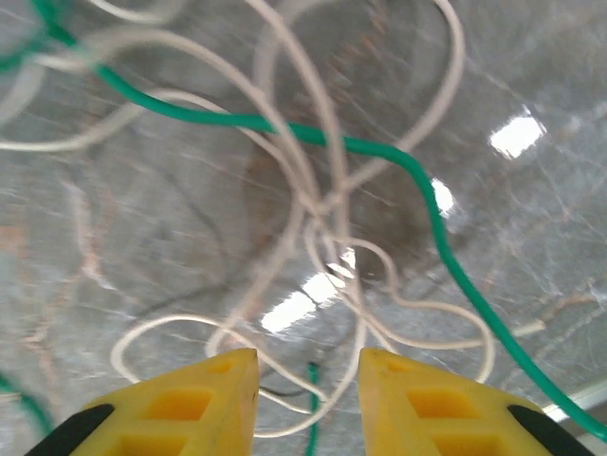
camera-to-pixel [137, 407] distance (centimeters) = 6.4
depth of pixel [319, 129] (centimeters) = 9.4
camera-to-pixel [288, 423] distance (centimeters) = 14.4
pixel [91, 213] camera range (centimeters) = 11.1
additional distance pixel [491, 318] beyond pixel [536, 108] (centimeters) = 2.5
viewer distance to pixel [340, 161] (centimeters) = 9.7
